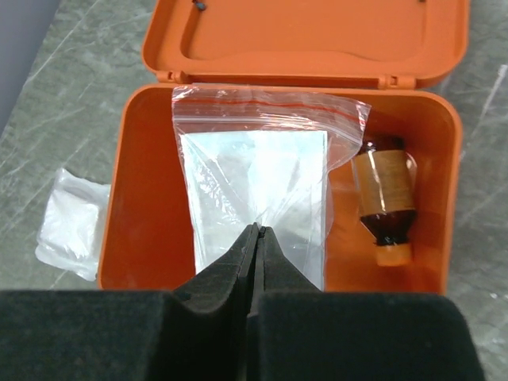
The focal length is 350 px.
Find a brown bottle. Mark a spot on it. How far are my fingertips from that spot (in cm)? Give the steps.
Where the fingertips would meet: at (258, 232), depth ≈ 14.9 cm
Brown bottle: at (379, 162), depth ≈ 27.0 cm
Ahead = object depth − fingertip depth = 27.0 − 14.9 = 12.1 cm
Right of the fingertips ≈ 9.0 cm
Down from the fingertips ≈ -4.0 cm
Straight-line distance = √(ahead² + right² + down²) = √(12.1² + 9.0² + (-4.0)²) = 15.6 cm
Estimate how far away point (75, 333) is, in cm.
3.1
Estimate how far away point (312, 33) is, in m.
0.245
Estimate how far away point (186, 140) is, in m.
0.155
